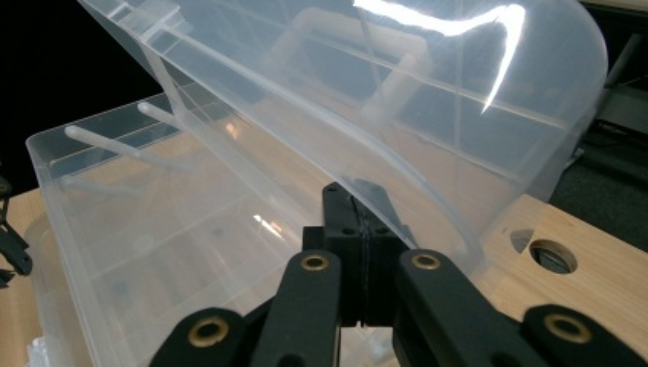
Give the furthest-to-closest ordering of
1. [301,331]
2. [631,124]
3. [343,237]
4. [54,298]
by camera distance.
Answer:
[631,124]
[54,298]
[343,237]
[301,331]

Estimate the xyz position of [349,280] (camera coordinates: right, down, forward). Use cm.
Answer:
(0.6, 2.4, 8.3)

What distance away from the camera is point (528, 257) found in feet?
1.255

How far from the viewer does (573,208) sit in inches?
52.31

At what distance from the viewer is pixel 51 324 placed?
0.235 metres

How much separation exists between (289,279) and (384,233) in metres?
0.030

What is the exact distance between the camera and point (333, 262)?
72 mm

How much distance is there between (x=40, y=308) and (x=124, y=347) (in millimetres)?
88

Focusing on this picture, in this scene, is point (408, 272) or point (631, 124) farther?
point (631, 124)

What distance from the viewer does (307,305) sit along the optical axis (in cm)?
5.9

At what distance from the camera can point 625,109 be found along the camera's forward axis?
132.3 centimetres

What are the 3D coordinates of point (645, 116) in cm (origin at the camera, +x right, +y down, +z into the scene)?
(125.5, -25.8, 128.8)

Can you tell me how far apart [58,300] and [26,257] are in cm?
4.1

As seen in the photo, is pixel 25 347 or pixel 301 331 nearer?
pixel 301 331

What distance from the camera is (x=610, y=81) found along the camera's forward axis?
50.24 inches

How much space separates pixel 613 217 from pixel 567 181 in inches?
8.98

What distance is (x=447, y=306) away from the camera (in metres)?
0.058

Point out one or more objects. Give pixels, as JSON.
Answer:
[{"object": "lid", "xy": [382, 84]}]
